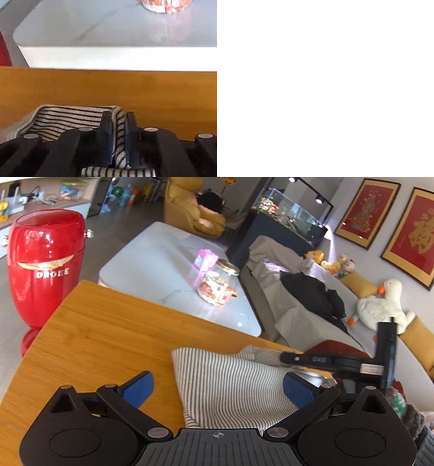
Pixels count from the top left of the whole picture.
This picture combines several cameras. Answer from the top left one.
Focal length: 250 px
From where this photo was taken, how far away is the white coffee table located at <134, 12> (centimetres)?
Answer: Depth: 55.4 cm.
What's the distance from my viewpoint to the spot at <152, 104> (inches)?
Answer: It's 8.7 in away.
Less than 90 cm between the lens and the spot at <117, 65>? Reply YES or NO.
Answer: YES.
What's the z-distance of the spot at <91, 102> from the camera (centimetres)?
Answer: About 24.0 cm from the camera.
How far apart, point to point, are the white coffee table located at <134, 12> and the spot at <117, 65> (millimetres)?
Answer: Close to 140 mm.
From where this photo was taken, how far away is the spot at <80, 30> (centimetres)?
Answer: Looks like 55.6 cm.
